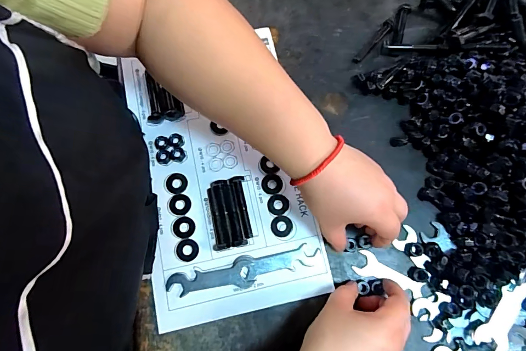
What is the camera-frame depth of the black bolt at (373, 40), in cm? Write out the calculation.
Edges: (391, 21), (354, 63)
Physical span parallel to the image plane ~ 7.2 cm
Span in the image = sqrt((391 - 354)**2 + (63 - 21)**2) = 56 px
Focal length ~ 330 px
Depth = focal length * physical span / span in the image = 330 * 7.2 / 56 = 42.4 cm
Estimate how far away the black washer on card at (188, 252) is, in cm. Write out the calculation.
Edges: (175, 250), (198, 250)
Physical span parallel to the image plane ~ 2.6 cm
Span in the image = 198 - 175 = 23 px
Depth = focal length * physical span / span in the image = 330 * 2.6 / 23 = 37.3 cm
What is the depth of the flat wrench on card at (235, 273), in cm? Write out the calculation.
Edges: (165, 291), (318, 250)
Physical span parallel to the image plane ~ 17.2 cm
Span in the image = sqrt((318 - 165)**2 + (291 - 250)**2) = 158 px
Depth = focal length * physical span / span in the image = 330 * 17.2 / 158 = 35.9 cm
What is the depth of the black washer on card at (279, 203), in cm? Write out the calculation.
Edges: (267, 204), (289, 204)
Physical span parallel to the image plane ~ 2.6 cm
Span in the image = 289 - 267 = 22 px
Depth = focal length * physical span / span in the image = 330 * 2.6 / 22 = 39.0 cm
